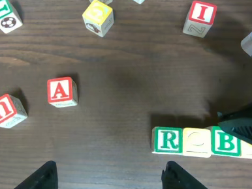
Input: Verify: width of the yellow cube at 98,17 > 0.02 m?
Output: yes
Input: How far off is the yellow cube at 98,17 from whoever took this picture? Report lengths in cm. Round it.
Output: Close to 27 cm.
